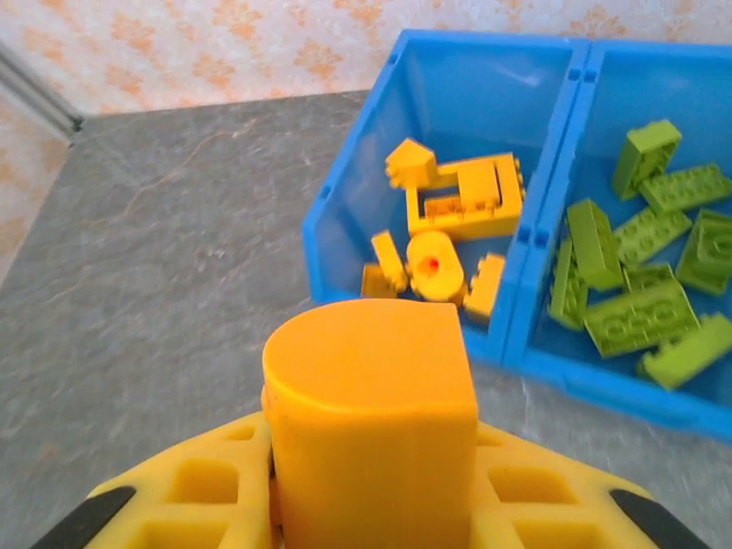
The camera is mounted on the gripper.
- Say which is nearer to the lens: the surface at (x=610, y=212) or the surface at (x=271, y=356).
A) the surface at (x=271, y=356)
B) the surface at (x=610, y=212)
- A
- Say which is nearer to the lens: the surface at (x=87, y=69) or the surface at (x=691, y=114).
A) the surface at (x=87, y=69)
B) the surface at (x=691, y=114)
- B
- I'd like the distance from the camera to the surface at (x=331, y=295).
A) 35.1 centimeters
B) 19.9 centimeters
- A
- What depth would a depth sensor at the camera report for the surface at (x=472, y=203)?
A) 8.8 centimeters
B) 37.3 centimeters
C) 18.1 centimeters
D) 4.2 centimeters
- B
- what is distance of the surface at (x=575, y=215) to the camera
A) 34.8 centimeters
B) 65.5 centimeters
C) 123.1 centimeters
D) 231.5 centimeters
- A
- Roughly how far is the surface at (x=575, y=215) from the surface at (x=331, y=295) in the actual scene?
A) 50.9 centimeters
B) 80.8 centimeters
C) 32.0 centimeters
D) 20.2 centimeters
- D
